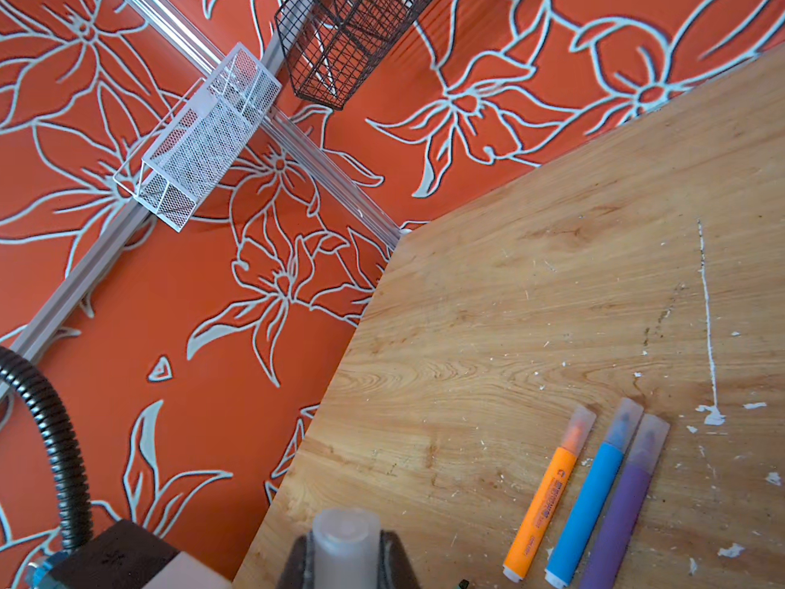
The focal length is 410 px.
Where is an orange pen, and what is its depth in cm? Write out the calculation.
Location: (523, 549)
Opposite edges: (510, 579), (587, 409)
Apparent span = sqrt((587 - 510)^2 + (579 - 409)^2) = 187 px
True span ≈ 13.3 cm
Distance = focal length * true span / apparent span = 410 * 13.3 / 187 = 29.2 cm
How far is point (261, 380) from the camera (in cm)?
73.8
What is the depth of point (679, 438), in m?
0.269
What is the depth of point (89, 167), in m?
0.642
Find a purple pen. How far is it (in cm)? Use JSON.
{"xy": [608, 554], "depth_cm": 25.5}
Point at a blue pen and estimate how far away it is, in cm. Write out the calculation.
Location: (596, 489)
Opposite edges: (553, 585), (634, 402)
Apparent span = sqrt((634 - 553)^2 + (585 - 402)^2) = 200 px
True span ≈ 13.2 cm
Distance = focal length * true span / apparent span = 410 * 13.2 / 200 = 27.1 cm
